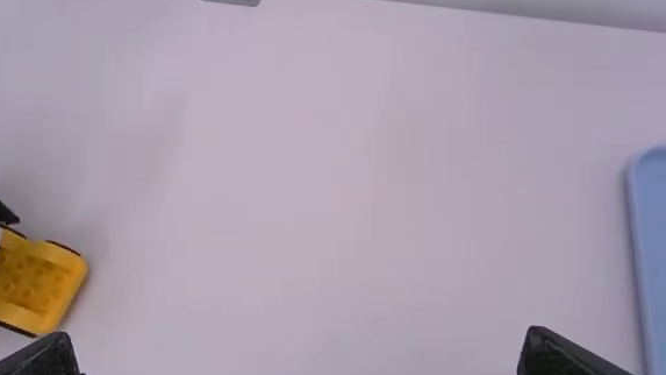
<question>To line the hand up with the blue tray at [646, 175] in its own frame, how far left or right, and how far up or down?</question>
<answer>25.8 centimetres right, then 6.4 centimetres down</answer>
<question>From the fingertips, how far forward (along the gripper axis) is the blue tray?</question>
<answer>23.6 centimetres</answer>
